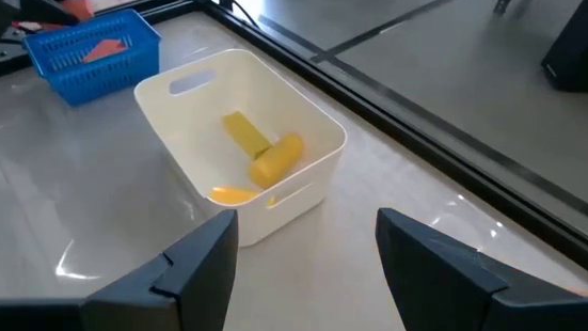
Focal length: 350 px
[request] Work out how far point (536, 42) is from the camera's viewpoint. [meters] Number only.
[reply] 2.194
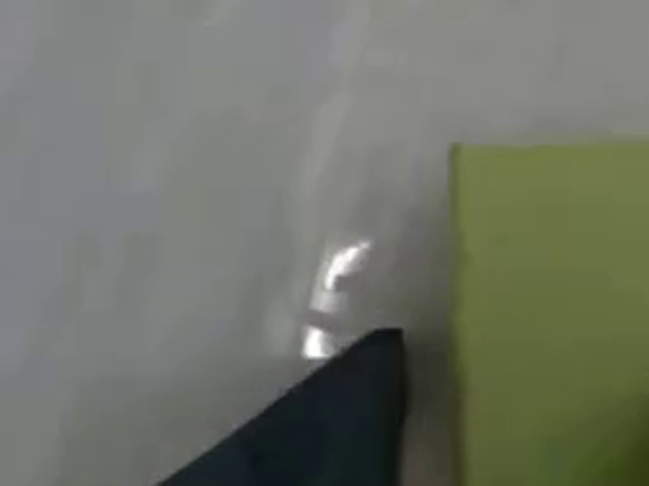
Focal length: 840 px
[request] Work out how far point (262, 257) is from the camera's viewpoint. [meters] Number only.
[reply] 0.108
